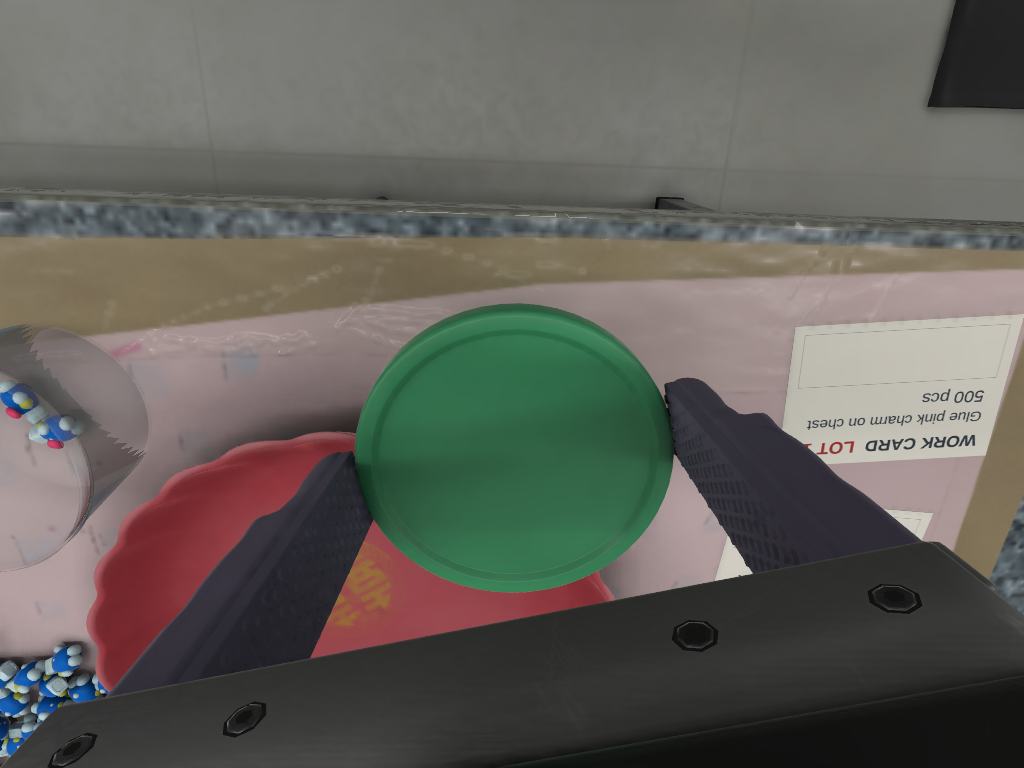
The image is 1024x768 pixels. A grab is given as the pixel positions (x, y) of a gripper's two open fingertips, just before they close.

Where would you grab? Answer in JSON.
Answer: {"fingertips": [[90, 442], [158, 448]]}

